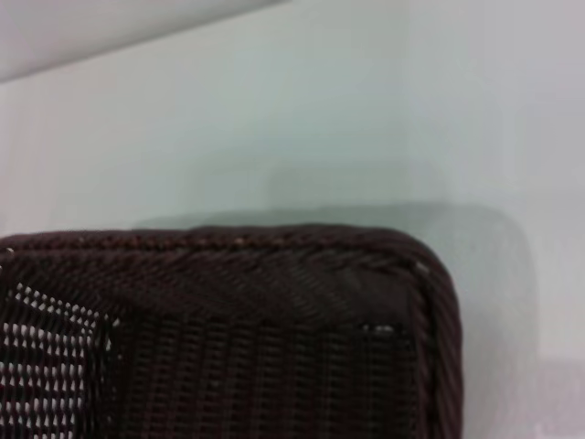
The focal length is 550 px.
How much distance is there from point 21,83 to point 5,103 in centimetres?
2.7

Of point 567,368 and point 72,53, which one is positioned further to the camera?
point 72,53

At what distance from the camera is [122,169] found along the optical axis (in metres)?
0.450

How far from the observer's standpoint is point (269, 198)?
370 millimetres

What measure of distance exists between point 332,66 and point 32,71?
0.340 m

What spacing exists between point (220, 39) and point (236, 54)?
0.026 m

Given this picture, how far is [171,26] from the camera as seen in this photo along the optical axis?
1.543 feet

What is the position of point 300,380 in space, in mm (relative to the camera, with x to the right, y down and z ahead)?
(1, 91, 317)

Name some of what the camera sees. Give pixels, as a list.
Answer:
- basket (275, 275)

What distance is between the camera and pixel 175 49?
463 millimetres

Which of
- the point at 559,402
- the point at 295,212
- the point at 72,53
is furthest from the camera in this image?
the point at 72,53

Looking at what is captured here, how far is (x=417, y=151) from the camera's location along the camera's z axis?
0.326m

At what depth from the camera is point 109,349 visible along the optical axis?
390mm

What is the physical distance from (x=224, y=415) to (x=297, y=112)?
20.2 centimetres

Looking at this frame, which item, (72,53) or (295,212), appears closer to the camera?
(295,212)

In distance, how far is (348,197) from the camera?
340mm

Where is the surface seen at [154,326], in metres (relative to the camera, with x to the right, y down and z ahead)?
(-0.098, 0.071, 0.377)

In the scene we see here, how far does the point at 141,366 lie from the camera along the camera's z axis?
1.223ft
